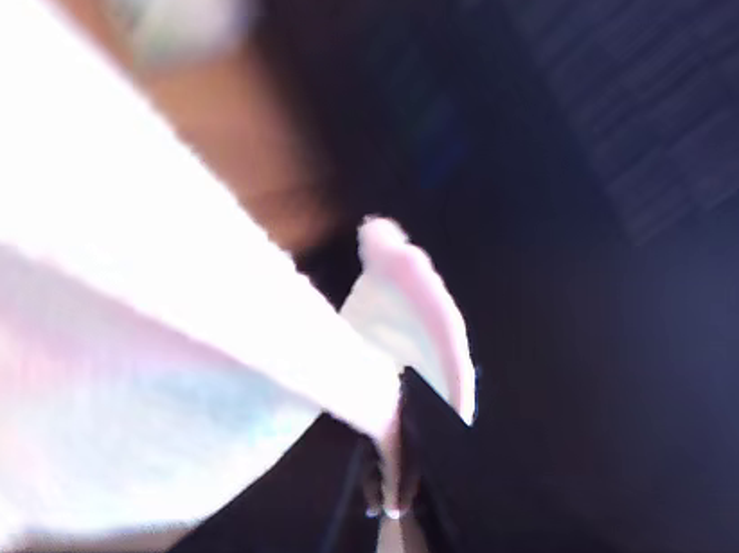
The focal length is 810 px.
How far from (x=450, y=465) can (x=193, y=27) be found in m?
0.543

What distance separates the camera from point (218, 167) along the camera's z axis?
571 millimetres

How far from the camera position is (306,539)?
8.3cm

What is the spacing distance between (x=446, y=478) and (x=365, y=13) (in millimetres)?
354

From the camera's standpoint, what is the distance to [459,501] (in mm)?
90

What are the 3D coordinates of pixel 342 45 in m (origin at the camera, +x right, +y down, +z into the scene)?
(-0.015, -0.124, 0.430)

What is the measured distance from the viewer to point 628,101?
1.049 ft

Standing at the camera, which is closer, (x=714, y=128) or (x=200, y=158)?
(x=714, y=128)

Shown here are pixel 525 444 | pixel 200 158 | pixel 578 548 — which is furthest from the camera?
pixel 200 158

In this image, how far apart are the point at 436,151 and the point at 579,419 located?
0.145 metres

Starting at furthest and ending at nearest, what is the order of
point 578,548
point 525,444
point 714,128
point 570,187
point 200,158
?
point 200,158
point 525,444
point 570,187
point 714,128
point 578,548

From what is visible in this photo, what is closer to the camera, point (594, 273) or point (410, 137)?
point (594, 273)

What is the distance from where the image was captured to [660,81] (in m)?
0.307

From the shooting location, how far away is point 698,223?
31.2 cm

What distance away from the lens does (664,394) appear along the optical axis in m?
0.344

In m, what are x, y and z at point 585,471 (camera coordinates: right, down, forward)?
(0.101, 0.091, 0.387)

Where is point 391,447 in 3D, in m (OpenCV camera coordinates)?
(0.003, 0.024, 0.115)

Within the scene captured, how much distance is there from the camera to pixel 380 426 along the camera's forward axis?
0.369ft

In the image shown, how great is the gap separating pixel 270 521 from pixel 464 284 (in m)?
0.333

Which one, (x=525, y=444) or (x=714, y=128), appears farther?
(x=525, y=444)

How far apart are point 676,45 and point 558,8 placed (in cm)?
5.4

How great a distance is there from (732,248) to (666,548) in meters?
0.142

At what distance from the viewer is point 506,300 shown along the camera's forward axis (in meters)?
0.394
